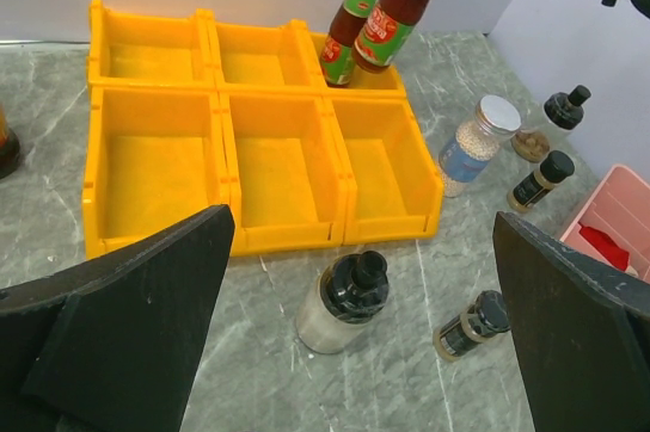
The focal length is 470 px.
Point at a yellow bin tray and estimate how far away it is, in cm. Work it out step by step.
Pixel: (213, 112)
Opposite edges: (91, 128), (423, 140)
Size in pixels = √((423 - 91)² + (140 - 128)²) = 332 px
True size ≈ 35.8 cm
Distance from the camera = focal length · true size / size in pixels = 470 · 35.8 / 332 = 50.7 cm
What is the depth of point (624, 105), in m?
0.783
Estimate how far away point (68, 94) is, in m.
0.531
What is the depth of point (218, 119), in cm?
49.0
